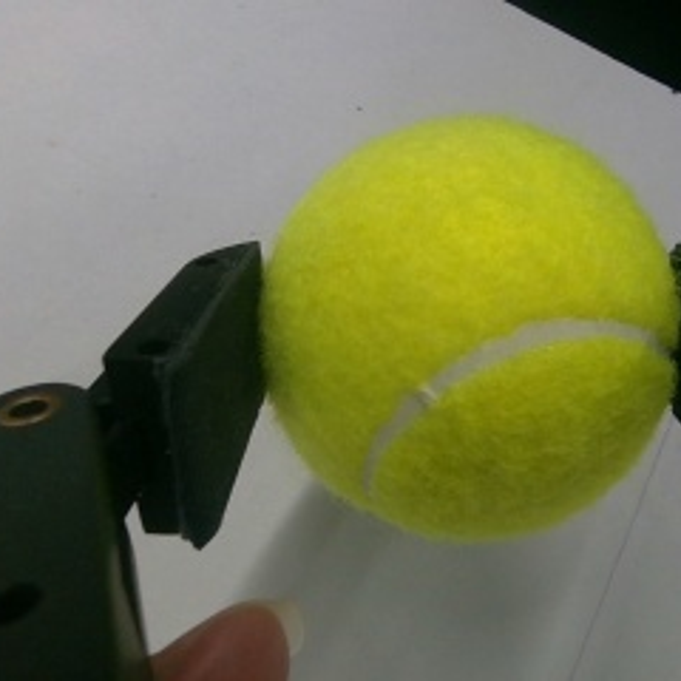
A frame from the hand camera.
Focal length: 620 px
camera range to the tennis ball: 6.6 centimeters
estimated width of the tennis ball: 5.4 centimeters
